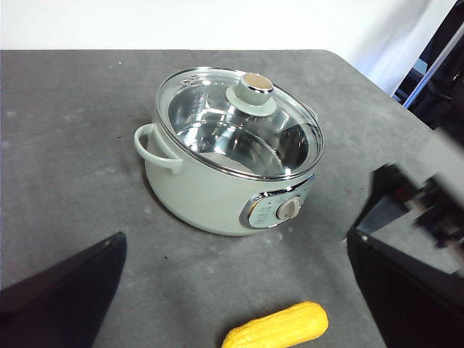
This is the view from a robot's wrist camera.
To point my fingers straight at the corn, up or down in my image? Answer: Go down.
The knob @ (288, 209) left of the gripper? Write 1 for yes and 0 for no. Answer: 0
How far is the corn laterally from where the fingertips are? Answer: Close to 7.1cm to the right.
how far left or right do the fingers have to go to be in line with the lid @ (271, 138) Answer: Should be 5.8cm to the right.
In the approach direction, what's the distance between the fingertips and the knob @ (288, 209)? Answer: Looks like 26.9cm.
How far does the arm still need to advance before the fingertips are even with the lid? Answer: 42.6cm in the pointing direction.
